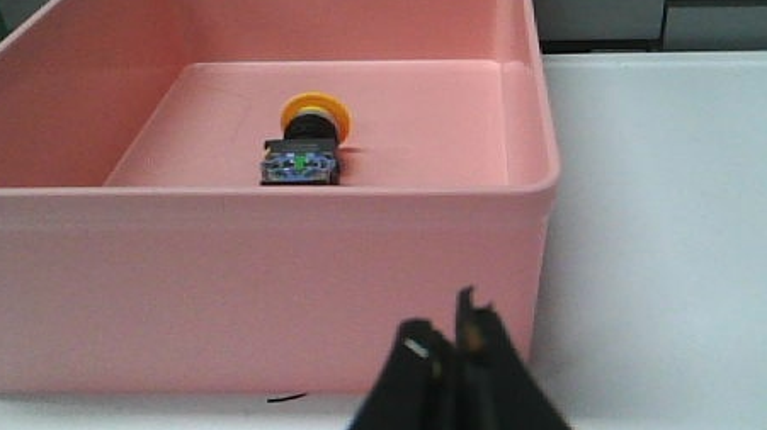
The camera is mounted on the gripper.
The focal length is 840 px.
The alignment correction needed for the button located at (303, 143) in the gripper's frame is 7 cm left and 8 cm down.
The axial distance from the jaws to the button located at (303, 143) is 30 cm.
